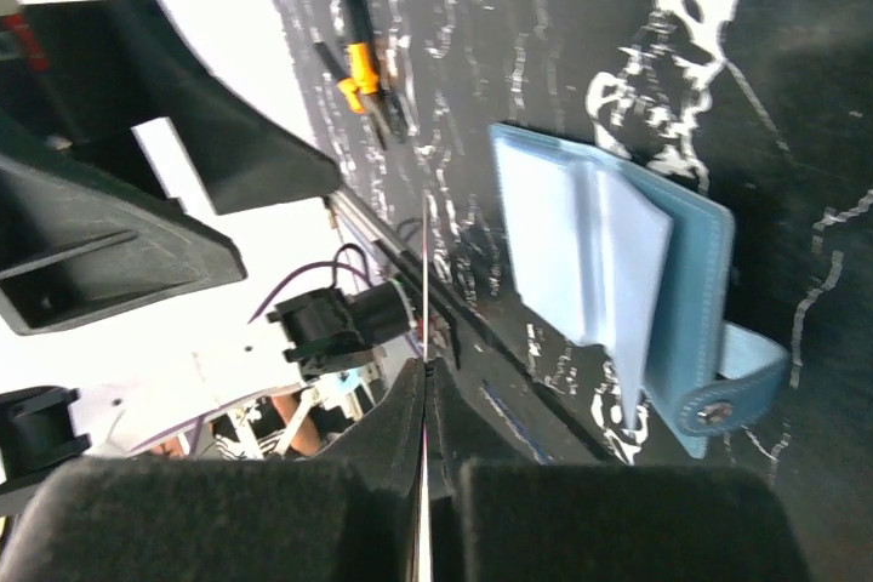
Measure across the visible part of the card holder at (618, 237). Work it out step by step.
Physical size ≈ 16.2 cm
Edge pixels: (514, 127), (762, 413)
Size in the image = √((762 − 514)² + (413 − 127)²) = 379 px
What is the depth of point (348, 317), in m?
0.538
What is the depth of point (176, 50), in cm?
22.7
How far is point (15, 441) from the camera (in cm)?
43.1
